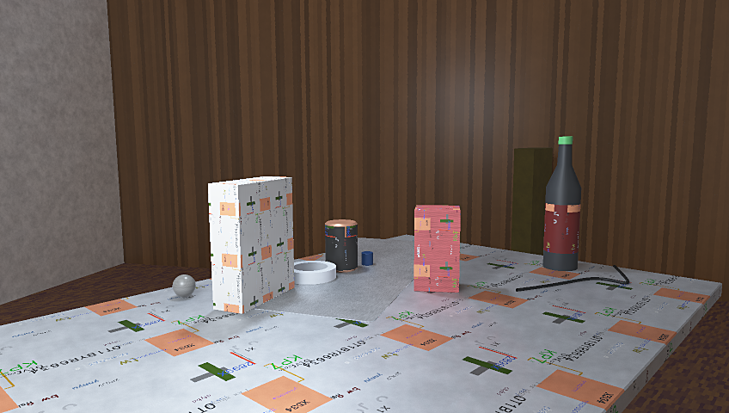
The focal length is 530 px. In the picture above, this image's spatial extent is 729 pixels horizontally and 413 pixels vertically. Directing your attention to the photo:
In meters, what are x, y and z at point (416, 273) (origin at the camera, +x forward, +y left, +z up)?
(1.050, -0.102, -0.131)

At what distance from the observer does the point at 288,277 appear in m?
1.05

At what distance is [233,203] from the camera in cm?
90.0

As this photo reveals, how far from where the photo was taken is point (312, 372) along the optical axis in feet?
2.29

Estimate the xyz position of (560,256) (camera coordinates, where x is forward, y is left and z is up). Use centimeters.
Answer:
(120.1, -44.3, -11.3)

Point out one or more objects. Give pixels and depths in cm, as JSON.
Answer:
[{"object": "ball", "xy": [184, 286], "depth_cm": 100.5}, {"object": "bottle", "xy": [562, 212], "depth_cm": 118.8}]

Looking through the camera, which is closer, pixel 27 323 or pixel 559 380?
pixel 559 380

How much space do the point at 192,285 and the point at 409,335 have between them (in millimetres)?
444

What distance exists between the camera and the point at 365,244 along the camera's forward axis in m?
1.50

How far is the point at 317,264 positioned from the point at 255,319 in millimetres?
309

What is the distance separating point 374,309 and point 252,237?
0.821ft

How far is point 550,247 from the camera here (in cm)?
121.3

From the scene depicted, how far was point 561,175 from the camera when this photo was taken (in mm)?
1191

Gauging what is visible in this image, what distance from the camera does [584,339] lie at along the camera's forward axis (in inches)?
31.60

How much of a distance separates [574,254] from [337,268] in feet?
1.76

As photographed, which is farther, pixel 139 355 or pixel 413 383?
pixel 139 355

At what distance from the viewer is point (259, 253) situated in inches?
37.71

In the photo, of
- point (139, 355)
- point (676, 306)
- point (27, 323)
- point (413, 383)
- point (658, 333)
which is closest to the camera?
point (413, 383)
